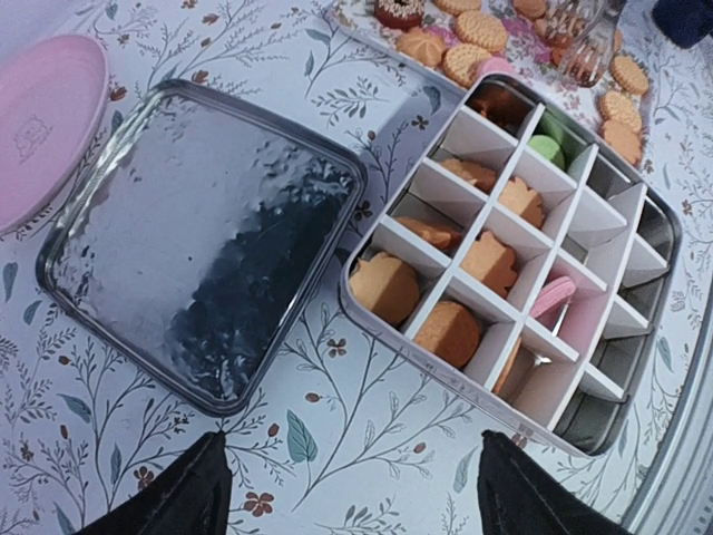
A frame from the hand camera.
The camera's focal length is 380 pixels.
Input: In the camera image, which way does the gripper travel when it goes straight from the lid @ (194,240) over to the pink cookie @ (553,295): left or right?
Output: right
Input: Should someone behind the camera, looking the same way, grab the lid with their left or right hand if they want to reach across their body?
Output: right
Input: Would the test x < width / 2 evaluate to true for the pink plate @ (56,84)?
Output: yes
